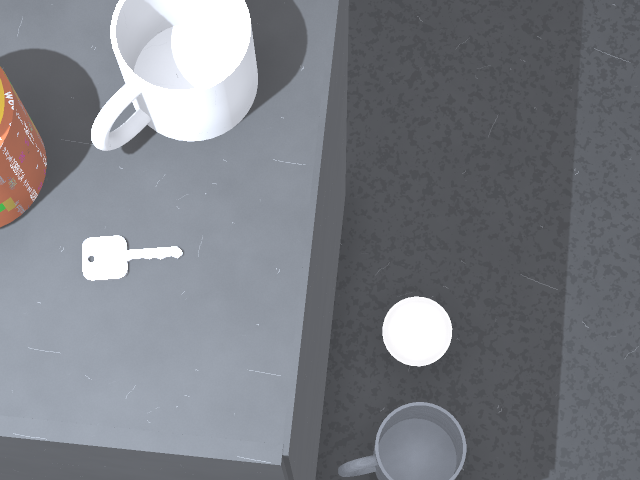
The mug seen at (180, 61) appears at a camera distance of 3 ft.
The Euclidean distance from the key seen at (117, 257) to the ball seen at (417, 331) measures 2 ft.
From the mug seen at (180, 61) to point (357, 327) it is 2 ft.
